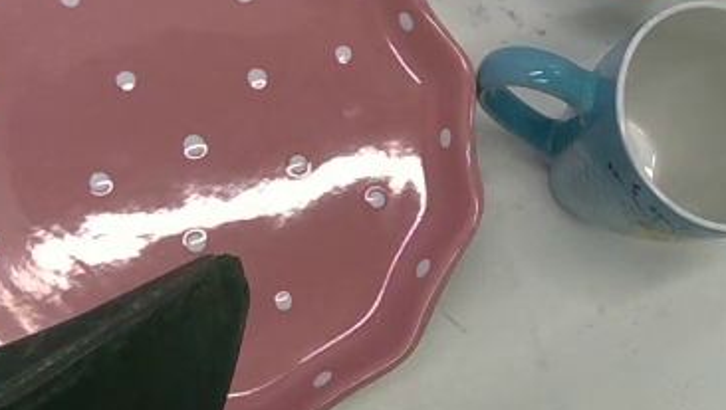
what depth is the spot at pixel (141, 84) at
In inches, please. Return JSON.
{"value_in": 11.9}
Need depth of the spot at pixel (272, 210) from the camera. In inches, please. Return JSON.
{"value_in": 11.8}
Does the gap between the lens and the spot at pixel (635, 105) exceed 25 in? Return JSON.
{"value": false}
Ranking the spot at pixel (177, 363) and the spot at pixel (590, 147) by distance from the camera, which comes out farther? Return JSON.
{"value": "spot at pixel (590, 147)"}
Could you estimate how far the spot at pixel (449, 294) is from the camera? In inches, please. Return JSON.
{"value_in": 14.1}
